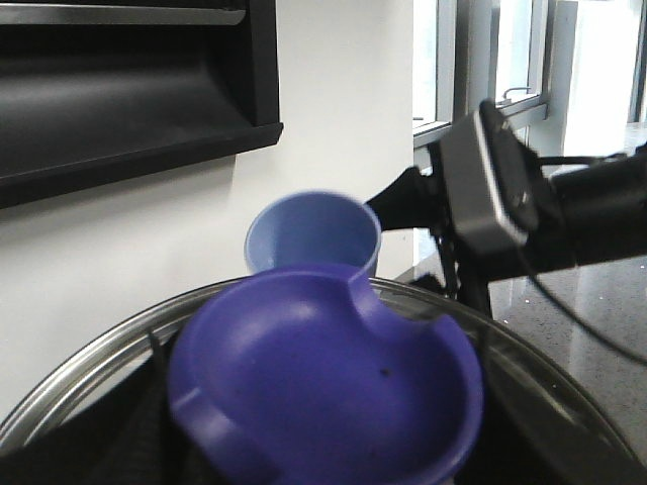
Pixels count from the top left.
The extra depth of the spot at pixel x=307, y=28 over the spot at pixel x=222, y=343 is 50.2 centimetres.
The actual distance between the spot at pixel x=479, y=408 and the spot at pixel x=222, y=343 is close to 5.4 centimetres.
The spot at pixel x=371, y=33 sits 70.9 centimetres from the camera.
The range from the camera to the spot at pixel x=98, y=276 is 46.6 centimetres.
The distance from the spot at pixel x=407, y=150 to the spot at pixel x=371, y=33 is 21.4 centimetres.
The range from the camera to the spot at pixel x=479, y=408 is 9.3 centimetres.
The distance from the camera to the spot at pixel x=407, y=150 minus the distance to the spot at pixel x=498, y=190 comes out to 61.2 centimetres.
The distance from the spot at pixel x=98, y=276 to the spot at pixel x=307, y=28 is 37.4 centimetres.
